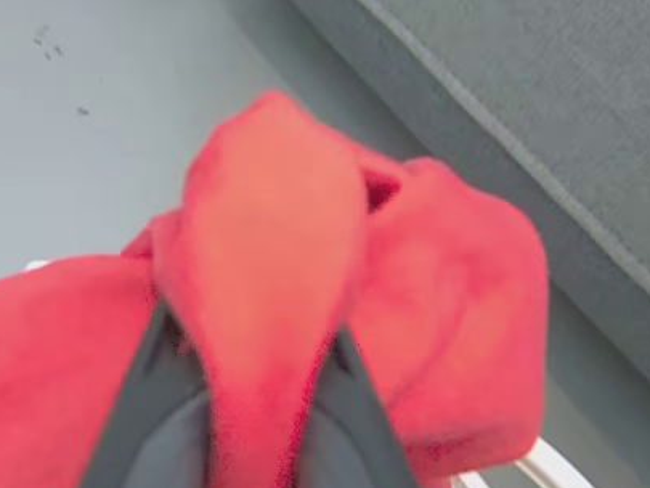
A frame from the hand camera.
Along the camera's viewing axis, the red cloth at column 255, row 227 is 85 millimeters out.
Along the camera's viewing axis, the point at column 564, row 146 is 373 millimeters out.
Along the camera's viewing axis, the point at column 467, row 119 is 414 millimeters out.
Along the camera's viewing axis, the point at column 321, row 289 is 82 millimeters out.
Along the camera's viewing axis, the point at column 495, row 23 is 370 millimeters out.
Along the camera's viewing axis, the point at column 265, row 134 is 97 millimeters out.
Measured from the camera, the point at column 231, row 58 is 530 millimeters away.
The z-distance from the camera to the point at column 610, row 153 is 357 millimeters.
